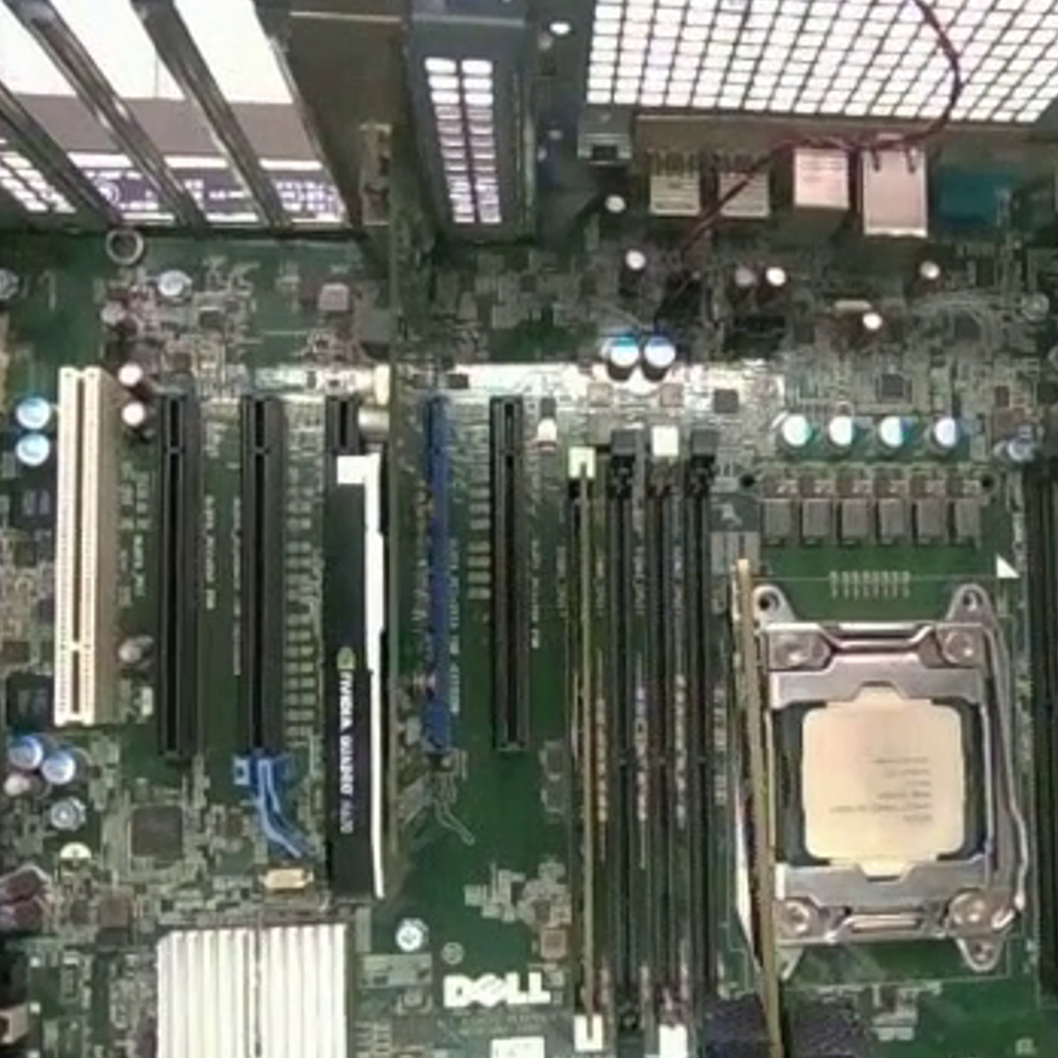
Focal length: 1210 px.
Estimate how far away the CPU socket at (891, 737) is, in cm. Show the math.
Real size ~ 8.3 cm
Opposite edges: (884, 623), (904, 941)
Apparent size = sqrt((904 - 884)**2 + (941 - 623)**2) = 319 px
Distance = focal length * real size / apparent size = 1210 * 8.3 / 319 = 31.5 cm
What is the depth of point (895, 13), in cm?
24.5
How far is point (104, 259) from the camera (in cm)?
30.2
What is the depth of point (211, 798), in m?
0.297
